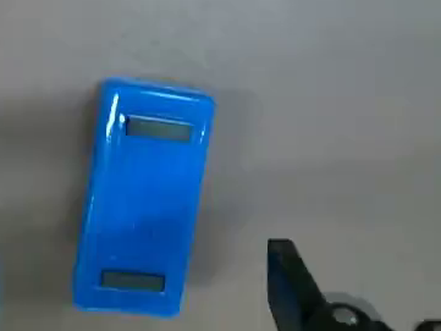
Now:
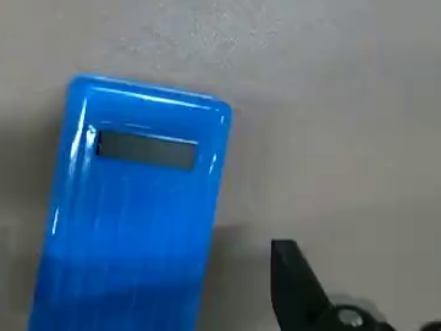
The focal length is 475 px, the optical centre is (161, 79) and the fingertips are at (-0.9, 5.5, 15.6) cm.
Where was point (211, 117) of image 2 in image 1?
[202, 107]
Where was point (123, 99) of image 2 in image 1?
[142, 96]
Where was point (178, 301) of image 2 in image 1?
[175, 250]
